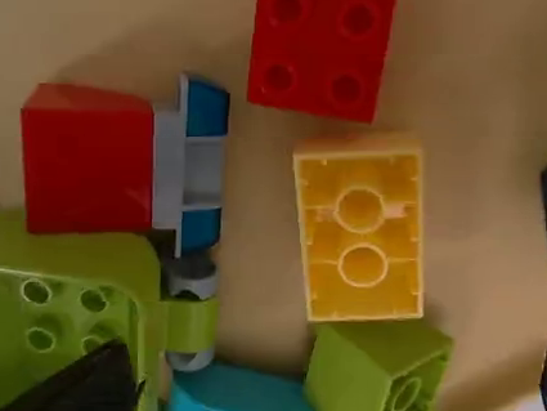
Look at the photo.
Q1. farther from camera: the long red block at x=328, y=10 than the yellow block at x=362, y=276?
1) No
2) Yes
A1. 1

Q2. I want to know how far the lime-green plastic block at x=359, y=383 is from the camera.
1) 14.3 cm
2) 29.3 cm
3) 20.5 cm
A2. 1

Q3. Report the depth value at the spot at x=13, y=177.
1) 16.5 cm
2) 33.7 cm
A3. 1

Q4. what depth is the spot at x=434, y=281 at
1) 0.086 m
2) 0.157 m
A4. 2

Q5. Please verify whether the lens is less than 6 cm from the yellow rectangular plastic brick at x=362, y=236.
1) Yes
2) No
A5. 2

